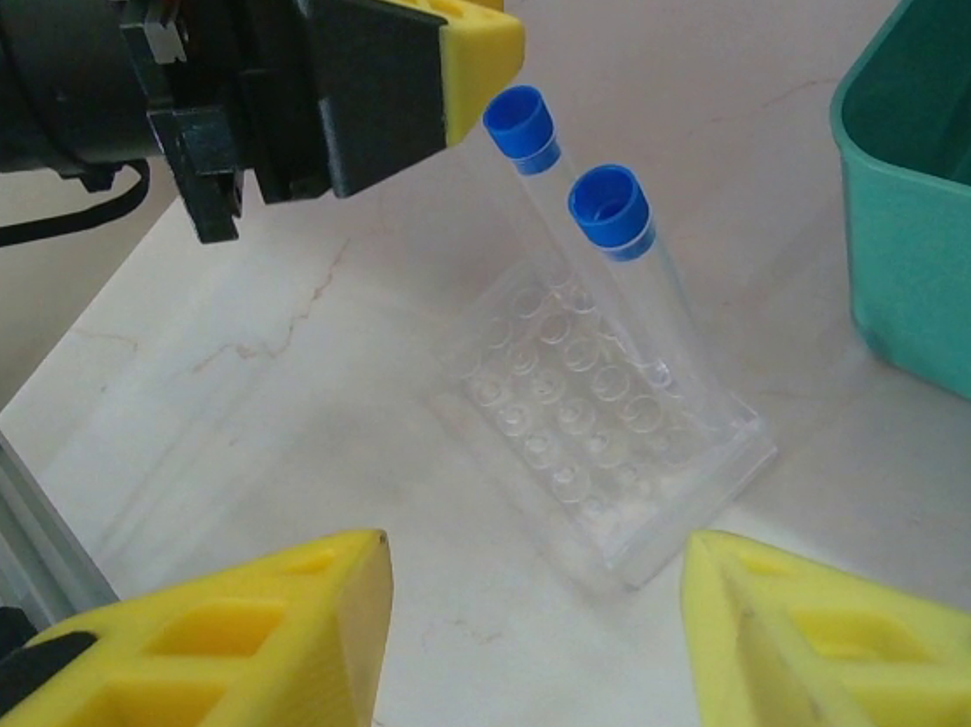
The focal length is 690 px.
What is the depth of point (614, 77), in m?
0.397
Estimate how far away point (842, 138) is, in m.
0.173
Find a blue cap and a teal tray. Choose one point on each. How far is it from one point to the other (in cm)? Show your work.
Blue cap: pixel (518, 119), depth: about 16.9 cm
Teal tray: pixel (968, 276), depth: about 17.6 cm
Offset in the image plane: about 12.2 cm
Depth offset = 17.6 - 16.9 = 0.7 cm
Distance = sqrt(offset in the image plane^2 + depth offset^2) = sqrt(12.2^2 + 0.7^2) = 12.2 cm
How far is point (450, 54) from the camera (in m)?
0.176
